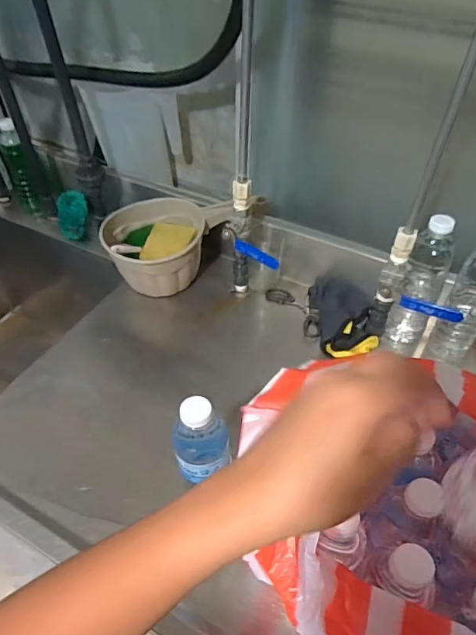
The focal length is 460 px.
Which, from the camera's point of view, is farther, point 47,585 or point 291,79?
point 291,79

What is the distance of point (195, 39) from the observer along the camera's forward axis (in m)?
0.841

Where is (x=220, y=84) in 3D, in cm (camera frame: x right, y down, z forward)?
(-3.2, -39.5, 86.5)

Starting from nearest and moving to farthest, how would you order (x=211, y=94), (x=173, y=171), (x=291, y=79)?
(x=291, y=79)
(x=211, y=94)
(x=173, y=171)

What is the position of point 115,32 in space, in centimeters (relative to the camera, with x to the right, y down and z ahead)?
(-22.1, -50.0, 90.3)

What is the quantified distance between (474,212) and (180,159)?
577 mm

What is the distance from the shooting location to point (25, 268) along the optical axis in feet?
4.159

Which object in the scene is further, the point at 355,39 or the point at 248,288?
the point at 355,39

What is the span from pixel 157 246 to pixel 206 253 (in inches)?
3.66

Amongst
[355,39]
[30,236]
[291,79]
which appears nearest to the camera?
[291,79]

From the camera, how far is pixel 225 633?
50.9 centimetres

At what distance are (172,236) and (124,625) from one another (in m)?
0.688

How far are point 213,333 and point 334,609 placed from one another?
1.753 feet

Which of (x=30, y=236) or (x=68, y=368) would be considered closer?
(x=68, y=368)

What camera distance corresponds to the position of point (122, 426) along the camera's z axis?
68.5 cm

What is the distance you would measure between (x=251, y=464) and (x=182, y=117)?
83.6 cm

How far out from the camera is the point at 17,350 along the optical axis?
1.155 metres

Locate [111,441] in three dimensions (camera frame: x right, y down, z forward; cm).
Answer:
(-19.0, 18.8, 66.8)

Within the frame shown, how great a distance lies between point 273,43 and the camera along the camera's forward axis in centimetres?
75.0

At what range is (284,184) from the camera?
884 millimetres

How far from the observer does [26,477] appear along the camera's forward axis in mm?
570

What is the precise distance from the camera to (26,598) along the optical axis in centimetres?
24.4

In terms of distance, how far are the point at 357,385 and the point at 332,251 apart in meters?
0.627
